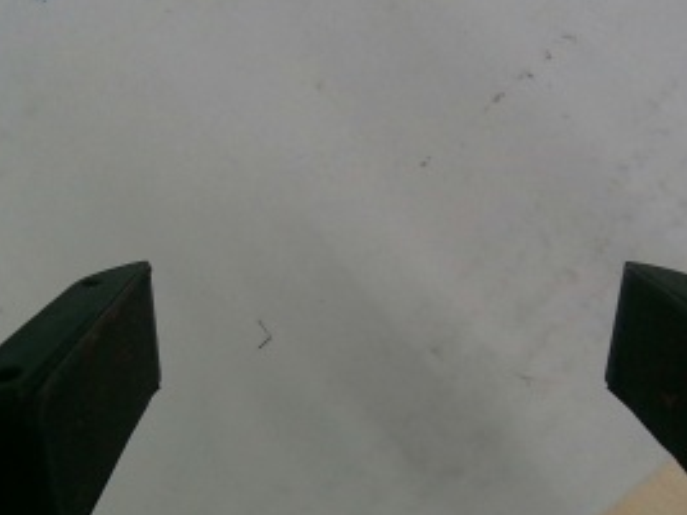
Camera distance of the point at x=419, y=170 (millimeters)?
178 millimetres
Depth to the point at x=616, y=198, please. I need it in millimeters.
175 millimetres
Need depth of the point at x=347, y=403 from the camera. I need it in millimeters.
173 millimetres
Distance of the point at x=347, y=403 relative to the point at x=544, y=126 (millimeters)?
107 millimetres
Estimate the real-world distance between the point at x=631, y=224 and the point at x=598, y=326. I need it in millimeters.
33 millimetres
